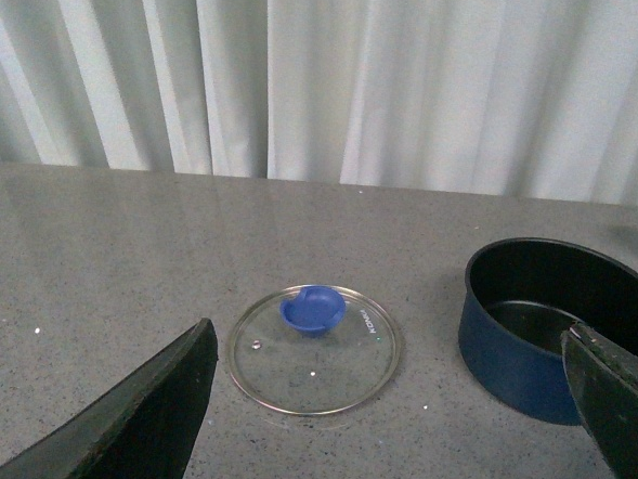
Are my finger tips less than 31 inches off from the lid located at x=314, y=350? yes
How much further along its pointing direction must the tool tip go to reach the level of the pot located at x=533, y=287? 305 millimeters forward.
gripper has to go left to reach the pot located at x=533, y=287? no
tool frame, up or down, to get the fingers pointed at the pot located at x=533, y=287 Down.
